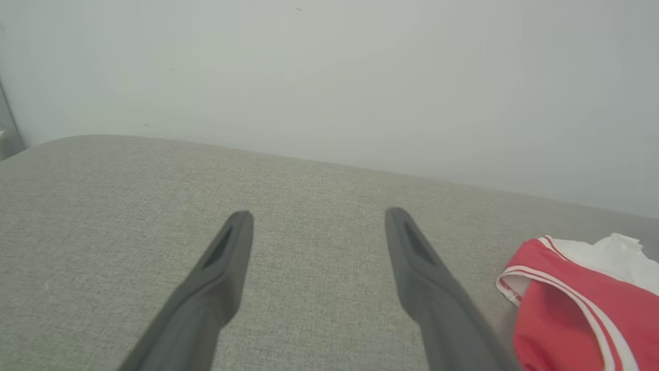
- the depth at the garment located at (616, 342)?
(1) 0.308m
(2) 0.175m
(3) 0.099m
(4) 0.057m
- 2
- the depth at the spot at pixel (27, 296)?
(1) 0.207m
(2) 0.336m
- 1
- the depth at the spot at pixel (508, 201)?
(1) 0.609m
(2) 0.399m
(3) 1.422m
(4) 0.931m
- 2
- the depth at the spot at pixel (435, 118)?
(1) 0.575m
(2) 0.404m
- 1
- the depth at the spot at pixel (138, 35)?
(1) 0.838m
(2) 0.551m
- 2
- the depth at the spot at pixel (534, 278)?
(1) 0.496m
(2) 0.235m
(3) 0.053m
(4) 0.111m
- 2
